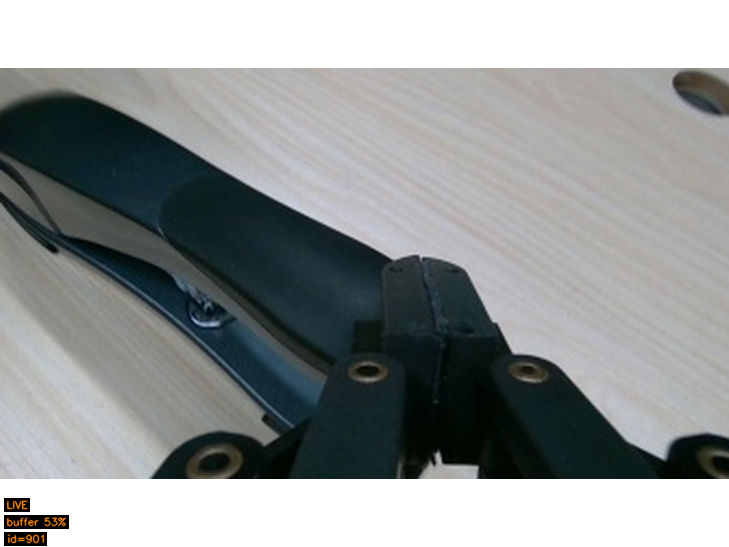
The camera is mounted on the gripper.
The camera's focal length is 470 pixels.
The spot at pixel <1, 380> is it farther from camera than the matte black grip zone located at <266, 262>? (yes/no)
Yes.
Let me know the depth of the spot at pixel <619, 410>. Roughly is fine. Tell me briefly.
Looks like 205 mm.
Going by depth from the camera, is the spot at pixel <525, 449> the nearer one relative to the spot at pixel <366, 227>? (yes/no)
Yes.
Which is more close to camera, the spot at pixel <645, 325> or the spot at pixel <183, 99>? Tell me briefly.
Looks like the spot at pixel <645, 325>.
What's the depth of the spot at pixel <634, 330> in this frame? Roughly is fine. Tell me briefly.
About 225 mm.
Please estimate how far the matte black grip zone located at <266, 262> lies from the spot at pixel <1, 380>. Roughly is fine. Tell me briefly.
Best guess: 149 mm.
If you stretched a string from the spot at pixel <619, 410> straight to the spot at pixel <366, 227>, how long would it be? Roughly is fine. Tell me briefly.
Straight line: 145 mm.
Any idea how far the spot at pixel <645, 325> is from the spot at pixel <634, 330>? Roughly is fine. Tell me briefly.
About 7 mm.
